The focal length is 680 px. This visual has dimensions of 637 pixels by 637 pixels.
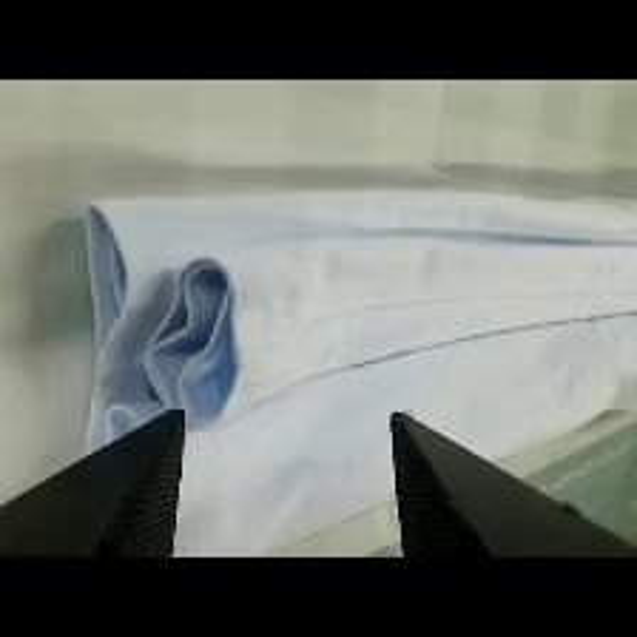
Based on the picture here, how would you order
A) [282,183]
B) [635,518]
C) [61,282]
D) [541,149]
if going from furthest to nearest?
[635,518], [541,149], [282,183], [61,282]

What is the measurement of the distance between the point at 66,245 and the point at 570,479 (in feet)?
1.25

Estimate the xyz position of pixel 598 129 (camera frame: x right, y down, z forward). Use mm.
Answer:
(161, -107, 365)

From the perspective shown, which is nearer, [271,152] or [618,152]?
[271,152]

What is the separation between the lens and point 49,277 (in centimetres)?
17.6

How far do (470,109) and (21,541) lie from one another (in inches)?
10.26

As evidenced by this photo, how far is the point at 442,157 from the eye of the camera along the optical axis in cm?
27.8

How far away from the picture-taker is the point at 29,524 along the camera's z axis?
0.251 feet

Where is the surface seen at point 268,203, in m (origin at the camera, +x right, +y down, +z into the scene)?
(-0.009, -0.041, 0.221)

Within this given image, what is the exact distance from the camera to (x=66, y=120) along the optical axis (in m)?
0.17

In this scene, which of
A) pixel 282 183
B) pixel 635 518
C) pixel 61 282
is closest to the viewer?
pixel 61 282

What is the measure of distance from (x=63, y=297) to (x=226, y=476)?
0.09 meters

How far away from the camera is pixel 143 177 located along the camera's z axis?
188 millimetres

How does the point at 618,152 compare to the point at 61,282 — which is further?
the point at 618,152

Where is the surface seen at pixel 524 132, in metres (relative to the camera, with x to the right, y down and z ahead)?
(0.105, -0.091, 0.316)

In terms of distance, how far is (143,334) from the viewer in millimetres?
192

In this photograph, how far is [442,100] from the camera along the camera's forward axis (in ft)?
0.89

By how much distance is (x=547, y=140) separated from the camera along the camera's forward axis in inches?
13.06

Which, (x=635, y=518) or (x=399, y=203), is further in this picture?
(x=635, y=518)

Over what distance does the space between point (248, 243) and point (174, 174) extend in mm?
34

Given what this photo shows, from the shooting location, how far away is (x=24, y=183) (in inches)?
6.54

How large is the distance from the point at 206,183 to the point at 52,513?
0.14m

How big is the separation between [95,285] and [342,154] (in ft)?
0.34
